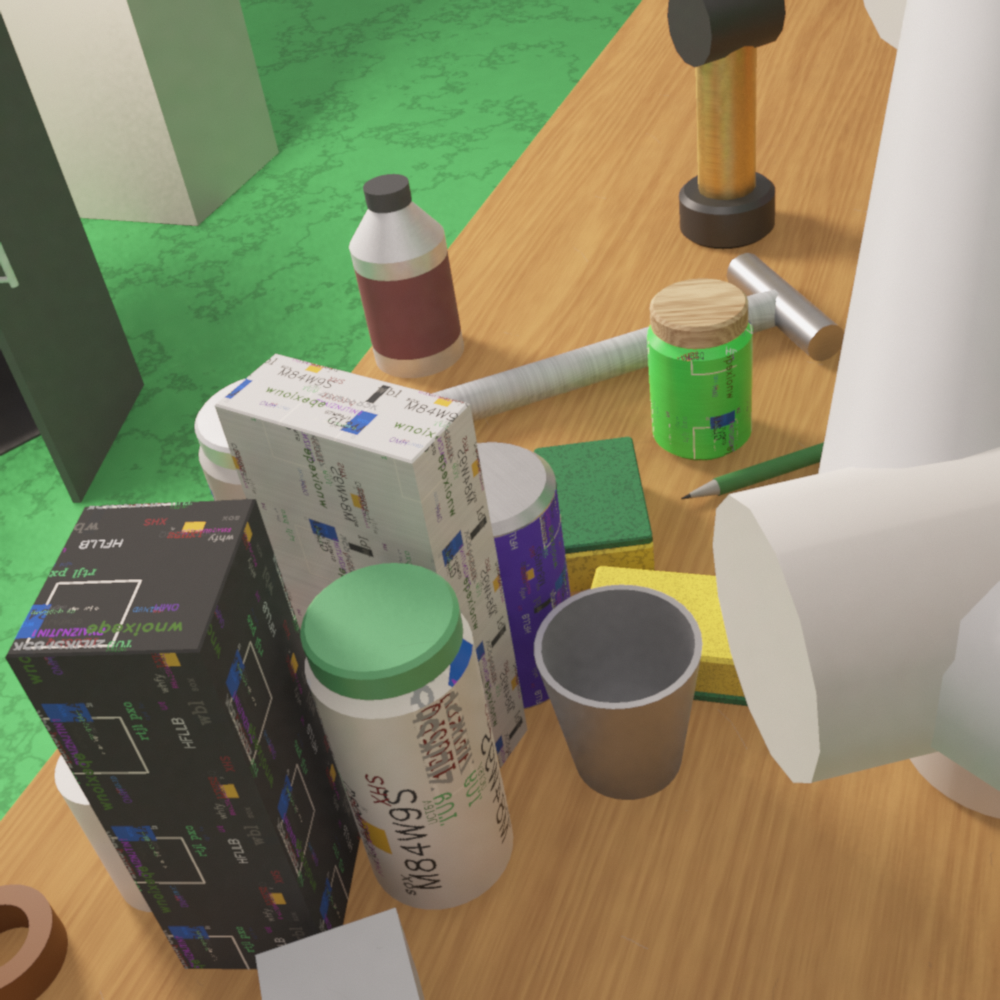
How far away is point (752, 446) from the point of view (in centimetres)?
72.2

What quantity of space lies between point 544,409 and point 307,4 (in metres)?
3.378

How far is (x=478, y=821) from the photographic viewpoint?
48.0cm

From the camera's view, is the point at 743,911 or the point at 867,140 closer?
the point at 743,911

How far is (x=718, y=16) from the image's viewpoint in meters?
0.796

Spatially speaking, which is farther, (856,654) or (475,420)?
(475,420)

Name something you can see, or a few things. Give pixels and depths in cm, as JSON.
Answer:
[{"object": "bottle", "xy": [405, 282], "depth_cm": 77.9}]

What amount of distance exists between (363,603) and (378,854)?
0.386 feet

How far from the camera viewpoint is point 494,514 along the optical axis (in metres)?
0.515

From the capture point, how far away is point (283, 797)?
44.1cm

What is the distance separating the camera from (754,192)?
897 mm

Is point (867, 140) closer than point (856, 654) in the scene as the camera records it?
No

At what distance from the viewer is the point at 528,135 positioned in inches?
108.65

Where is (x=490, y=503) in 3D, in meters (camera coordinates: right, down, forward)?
(-0.004, 0.002, 0.521)

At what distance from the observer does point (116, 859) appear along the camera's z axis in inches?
19.76

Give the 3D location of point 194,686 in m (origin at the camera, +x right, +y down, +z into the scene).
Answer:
(-0.098, 0.060, 0.382)

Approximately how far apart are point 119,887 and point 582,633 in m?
0.232

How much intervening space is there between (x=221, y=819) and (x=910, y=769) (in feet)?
0.991
